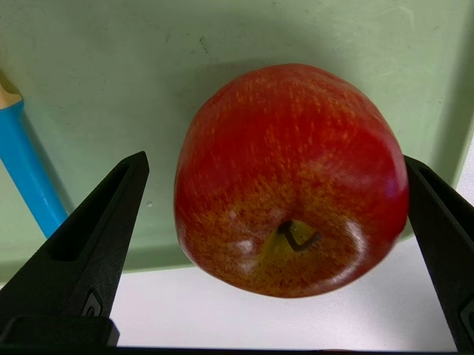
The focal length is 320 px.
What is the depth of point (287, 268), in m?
0.10
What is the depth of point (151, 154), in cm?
15.3
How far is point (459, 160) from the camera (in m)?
0.15
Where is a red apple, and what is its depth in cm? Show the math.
Pixel: (289, 182)
Endpoints: (175, 181), (407, 181)
Apparent span = 407 - 175 = 232 px
Real span ~ 6.3 cm
Distance from the camera = focal length * real span / apparent span = 320 * 6.3 / 232 = 8.7 cm
